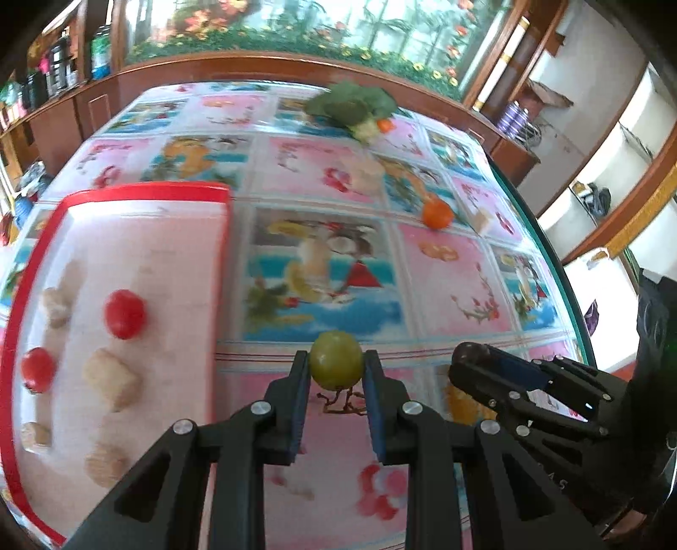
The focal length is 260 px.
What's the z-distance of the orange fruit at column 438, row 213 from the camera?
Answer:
around 25.4 centimetres
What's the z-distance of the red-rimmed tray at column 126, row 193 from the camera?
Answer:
around 16.6 centimetres
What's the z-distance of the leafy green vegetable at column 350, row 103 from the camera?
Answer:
around 30.3 centimetres
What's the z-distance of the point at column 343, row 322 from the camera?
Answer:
around 18.9 centimetres
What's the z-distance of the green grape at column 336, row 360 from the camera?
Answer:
around 10.8 centimetres
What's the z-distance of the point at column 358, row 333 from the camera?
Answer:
around 18.7 centimetres
